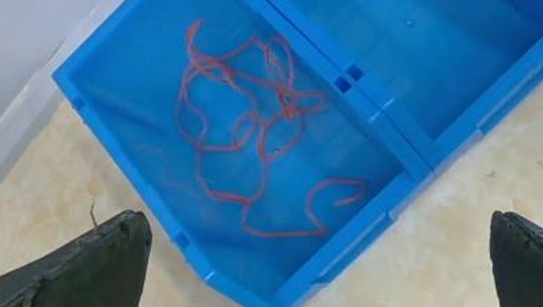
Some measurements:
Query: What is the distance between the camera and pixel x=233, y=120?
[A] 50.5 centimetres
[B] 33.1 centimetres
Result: [A]
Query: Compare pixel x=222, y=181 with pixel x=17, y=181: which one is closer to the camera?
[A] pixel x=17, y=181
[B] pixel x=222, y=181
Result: [B]
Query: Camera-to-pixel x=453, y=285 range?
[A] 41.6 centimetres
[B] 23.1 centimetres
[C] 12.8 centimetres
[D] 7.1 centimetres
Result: [A]
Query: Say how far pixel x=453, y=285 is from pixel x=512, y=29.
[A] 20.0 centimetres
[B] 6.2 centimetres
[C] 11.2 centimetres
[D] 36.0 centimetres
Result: [A]
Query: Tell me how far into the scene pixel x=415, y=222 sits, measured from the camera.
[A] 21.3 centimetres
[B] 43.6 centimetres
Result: [B]
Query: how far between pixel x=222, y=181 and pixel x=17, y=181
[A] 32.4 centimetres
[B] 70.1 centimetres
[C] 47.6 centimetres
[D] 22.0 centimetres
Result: [D]
